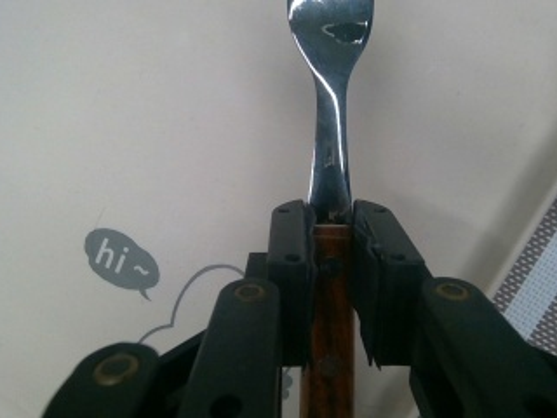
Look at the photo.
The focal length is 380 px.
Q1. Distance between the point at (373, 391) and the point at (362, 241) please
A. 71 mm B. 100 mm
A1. A.

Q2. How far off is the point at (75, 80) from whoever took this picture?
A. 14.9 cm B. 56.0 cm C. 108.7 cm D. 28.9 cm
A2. A.

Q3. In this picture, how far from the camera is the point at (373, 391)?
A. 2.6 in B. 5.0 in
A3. B.

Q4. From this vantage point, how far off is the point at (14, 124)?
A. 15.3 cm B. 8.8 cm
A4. A.

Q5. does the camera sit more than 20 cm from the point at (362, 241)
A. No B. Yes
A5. A.

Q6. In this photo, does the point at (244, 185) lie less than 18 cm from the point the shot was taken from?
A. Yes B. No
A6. A.

